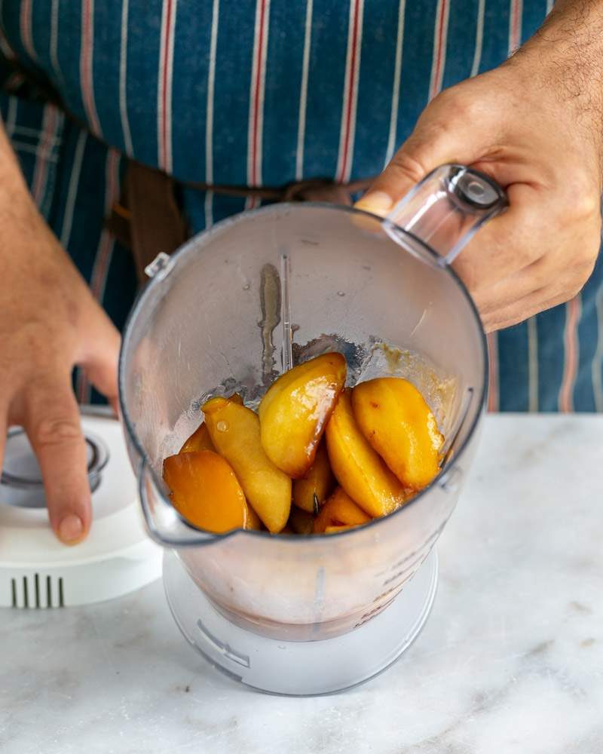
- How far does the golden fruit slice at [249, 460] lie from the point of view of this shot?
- 56.7 centimetres
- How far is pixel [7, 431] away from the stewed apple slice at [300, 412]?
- 22.8 centimetres
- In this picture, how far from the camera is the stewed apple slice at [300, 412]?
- 56.3 centimetres
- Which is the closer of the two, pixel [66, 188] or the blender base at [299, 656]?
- the blender base at [299, 656]
